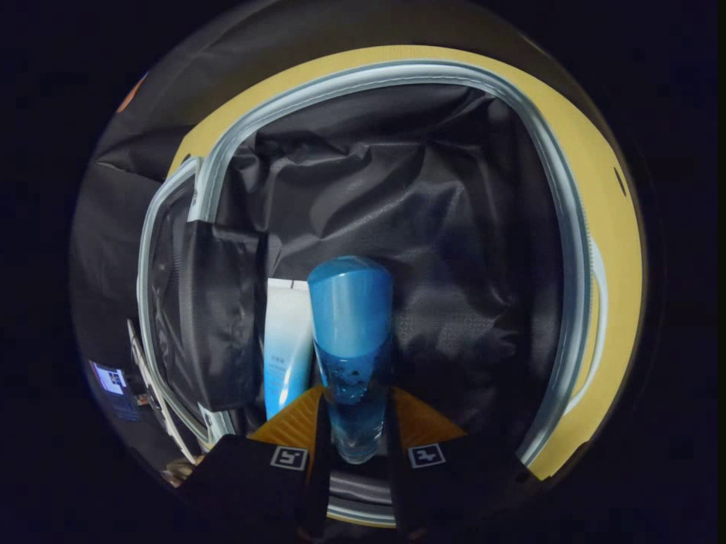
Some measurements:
I need to know if pixel (215, 198) is closer than 11 cm to the camera.
no
Report the point-to-point distance between pixel (333, 391) and pixel (388, 212). [centimetres] Use a full sentence.
From pixel (333, 391) to pixel (388, 212) it is 11.6 cm.
What depth would a depth sensor at the camera report for pixel (451, 165), in centimetres? Use a full sentence.
Pixel (451, 165) is at a depth of 13.1 cm.
Does the gap between the lens and pixel (466, 277) exceed 30 cm?
no
How far from the camera would you say pixel (388, 212) is, in centimetres? Use a full sentence.
In camera coordinates, pixel (388, 212) has a depth of 14.3 cm.
Judging from the image, how far is pixel (451, 165) from pixel (380, 362), in centimetres? Use a full sentence.
The direct distance between pixel (451, 165) and pixel (380, 362) works out to 13.1 cm.
How far off is pixel (380, 362) from whoever took this picture, in centimetres? Use a full sentence.
Pixel (380, 362) sits 10.9 cm from the camera.
Depth reading at pixel (333, 391), in centimetres? Use a full sentence.
The estimated depth of pixel (333, 391) from the camera is 11.0 cm.
